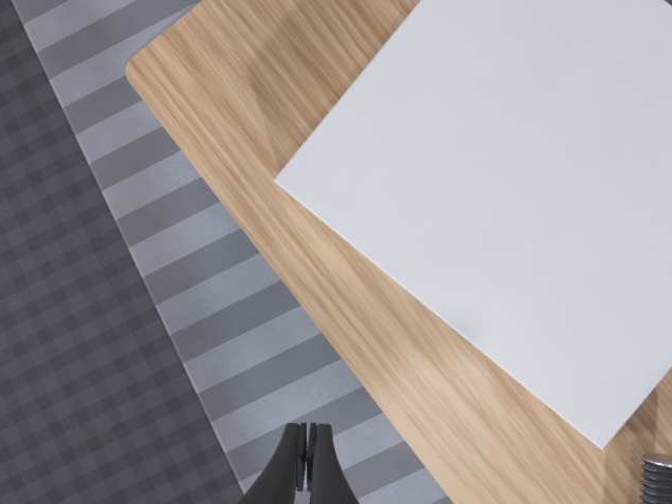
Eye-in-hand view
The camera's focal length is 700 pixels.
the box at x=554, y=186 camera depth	11.1 in
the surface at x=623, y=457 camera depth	12.4 in
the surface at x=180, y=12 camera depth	13.3 in
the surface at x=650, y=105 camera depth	11.1 in
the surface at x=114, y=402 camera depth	42.8 in
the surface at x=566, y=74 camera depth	11.2 in
